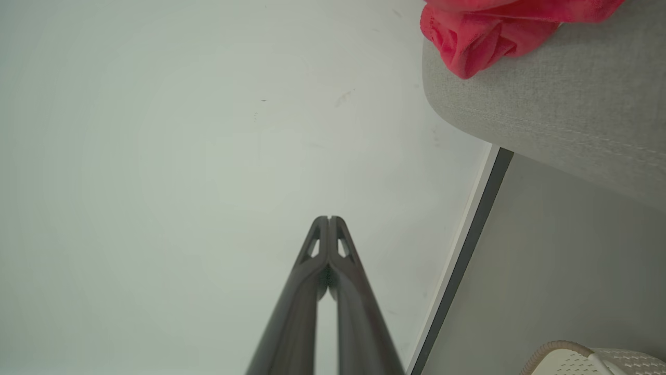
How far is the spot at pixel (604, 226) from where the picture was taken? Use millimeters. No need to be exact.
Close to 401 mm.
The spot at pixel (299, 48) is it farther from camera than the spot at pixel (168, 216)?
No.
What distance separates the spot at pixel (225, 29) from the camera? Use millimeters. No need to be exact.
The spot at pixel (225, 29) sits about 465 mm away.
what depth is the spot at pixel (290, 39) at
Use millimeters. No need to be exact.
It's about 479 mm away.
